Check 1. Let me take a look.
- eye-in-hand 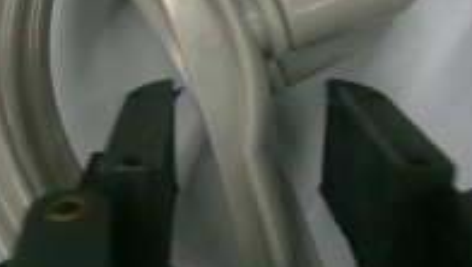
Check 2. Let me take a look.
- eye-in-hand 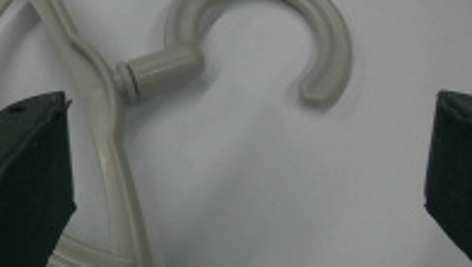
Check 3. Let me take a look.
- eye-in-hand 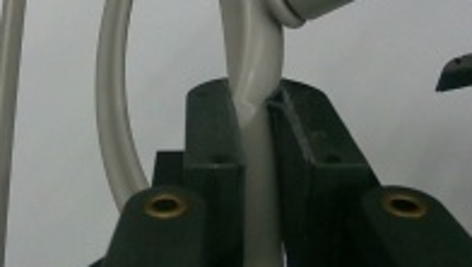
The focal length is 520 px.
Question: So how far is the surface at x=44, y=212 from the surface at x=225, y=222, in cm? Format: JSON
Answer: {"answer_cm": 29.8}

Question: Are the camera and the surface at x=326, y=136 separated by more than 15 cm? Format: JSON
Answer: {"answer": false}

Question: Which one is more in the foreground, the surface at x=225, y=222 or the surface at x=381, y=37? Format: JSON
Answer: {"answer": "surface at x=225, y=222"}

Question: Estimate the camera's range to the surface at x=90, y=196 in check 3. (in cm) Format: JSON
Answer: {"answer_cm": 35.1}

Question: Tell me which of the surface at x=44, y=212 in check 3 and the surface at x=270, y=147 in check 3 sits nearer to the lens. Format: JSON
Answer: {"answer": "surface at x=270, y=147 in check 3"}

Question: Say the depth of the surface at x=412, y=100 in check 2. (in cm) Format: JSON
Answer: {"answer_cm": 17.9}

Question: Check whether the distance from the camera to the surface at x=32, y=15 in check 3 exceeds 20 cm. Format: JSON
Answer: {"answer": true}

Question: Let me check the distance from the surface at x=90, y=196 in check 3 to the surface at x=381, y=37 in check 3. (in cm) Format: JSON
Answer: {"answer_cm": 29.9}

